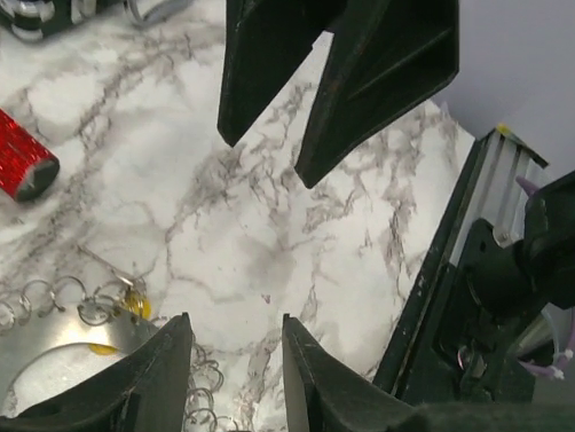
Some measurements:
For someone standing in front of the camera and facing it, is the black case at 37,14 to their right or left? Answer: Right.
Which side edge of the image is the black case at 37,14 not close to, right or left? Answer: Right.
